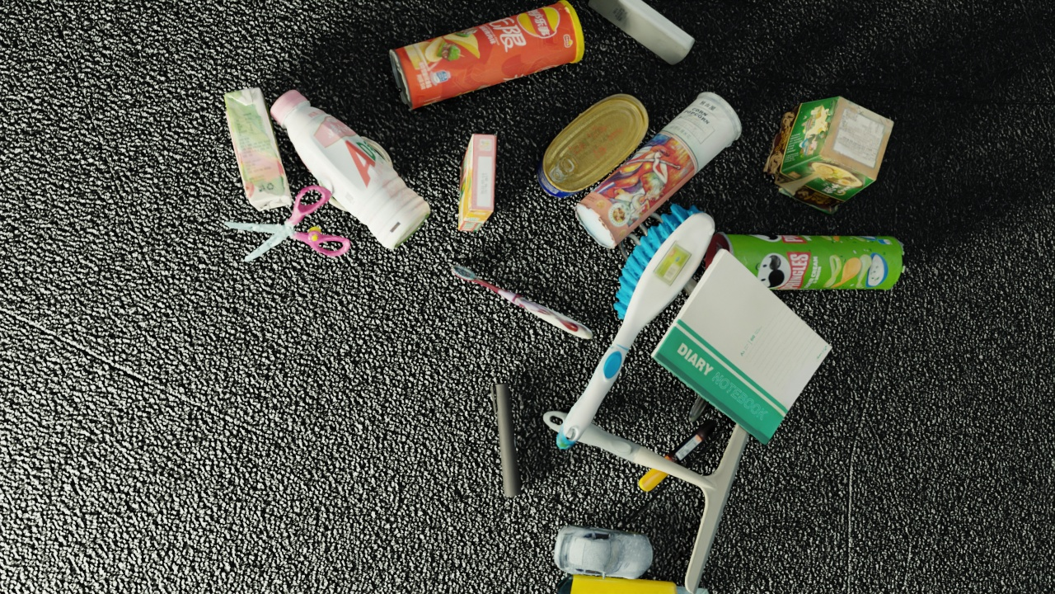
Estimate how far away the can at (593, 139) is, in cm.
90.1
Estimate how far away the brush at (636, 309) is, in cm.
87.4
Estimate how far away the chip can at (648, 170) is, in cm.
90.5
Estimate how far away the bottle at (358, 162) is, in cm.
82.4
